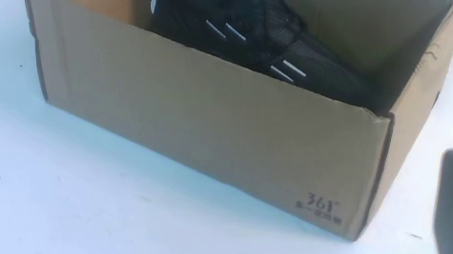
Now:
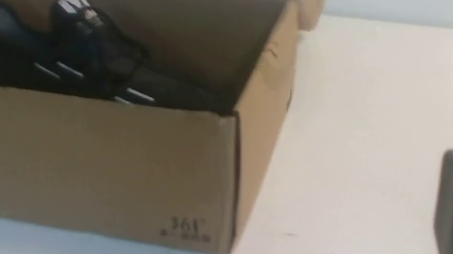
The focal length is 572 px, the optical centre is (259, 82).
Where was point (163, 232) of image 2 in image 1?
[298, 204]
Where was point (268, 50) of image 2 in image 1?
[429, 53]
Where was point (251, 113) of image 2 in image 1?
[402, 114]
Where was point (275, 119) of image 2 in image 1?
[421, 118]
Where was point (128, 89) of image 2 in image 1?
[284, 61]
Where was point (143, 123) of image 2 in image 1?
[303, 106]
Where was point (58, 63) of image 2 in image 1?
[226, 24]
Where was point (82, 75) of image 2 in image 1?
[245, 39]
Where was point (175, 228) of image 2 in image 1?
[311, 204]
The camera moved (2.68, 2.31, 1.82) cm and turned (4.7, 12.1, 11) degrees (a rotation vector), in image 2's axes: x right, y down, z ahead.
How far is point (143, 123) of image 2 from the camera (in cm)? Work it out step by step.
Match in image 1: (303, 106)
Lens distortion: small
With the camera's turn undone = (303, 106) rotated by (-4.7, -12.1, -11) degrees = (191, 156)
Disparity in x = 191 - 143 = 48 px
Pixels from centre = 191 - 259 = -68 px
Depth = (focal length * move right - pixels from centre * move ahead) / disparity = (572 * 2.68 - (-68) * 1.82) / 48 = (1532.96 - (-123.76)) / 48 = 1656.72 / 48 = 34.5 cm
